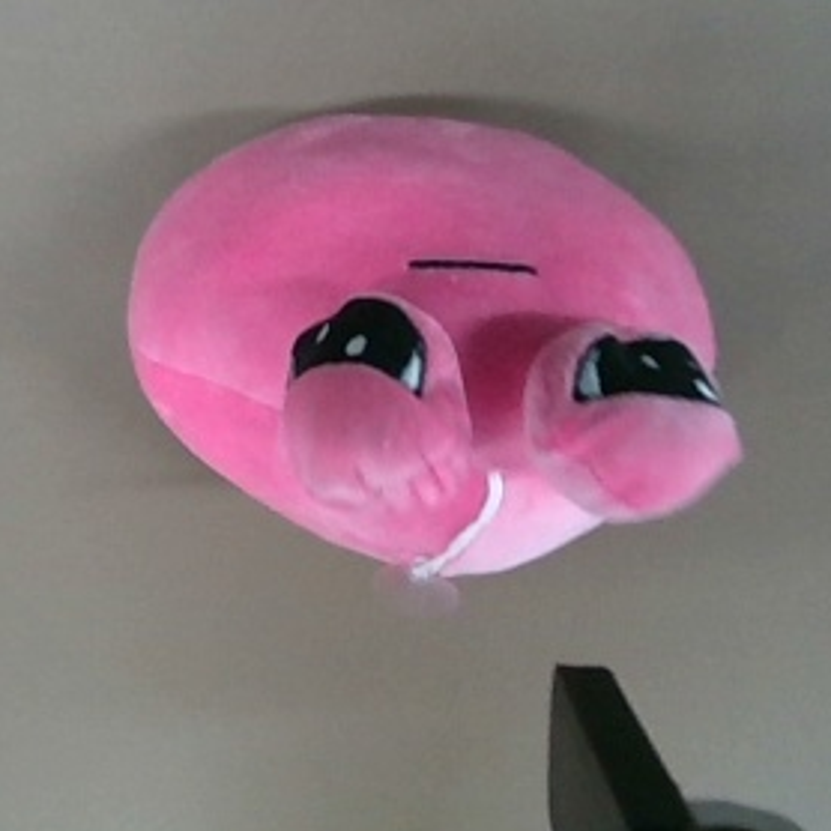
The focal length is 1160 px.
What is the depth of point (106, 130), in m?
0.43
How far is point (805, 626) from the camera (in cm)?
52.0
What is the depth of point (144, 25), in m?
0.42
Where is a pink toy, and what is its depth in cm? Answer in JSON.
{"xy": [419, 348], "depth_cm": 28.4}
